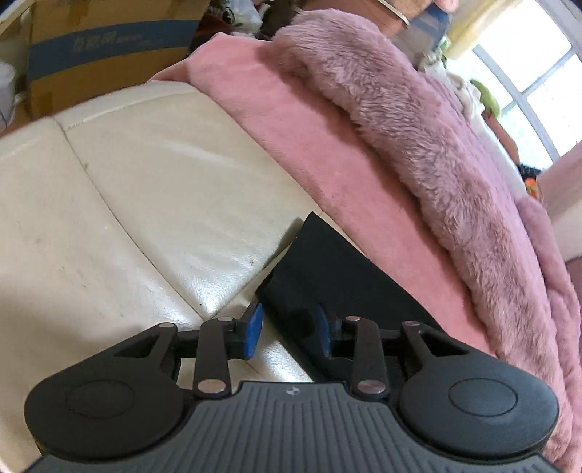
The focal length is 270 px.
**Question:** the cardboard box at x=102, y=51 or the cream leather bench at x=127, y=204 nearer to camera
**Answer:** The cream leather bench

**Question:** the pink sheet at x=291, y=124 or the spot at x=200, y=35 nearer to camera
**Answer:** The pink sheet at x=291, y=124

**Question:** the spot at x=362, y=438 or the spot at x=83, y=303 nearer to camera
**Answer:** The spot at x=362, y=438

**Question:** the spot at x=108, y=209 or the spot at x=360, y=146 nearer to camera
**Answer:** The spot at x=108, y=209

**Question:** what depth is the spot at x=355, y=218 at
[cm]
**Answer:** Roughly 28.2 centimetres

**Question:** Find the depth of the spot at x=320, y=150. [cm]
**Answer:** Roughly 28.5 centimetres

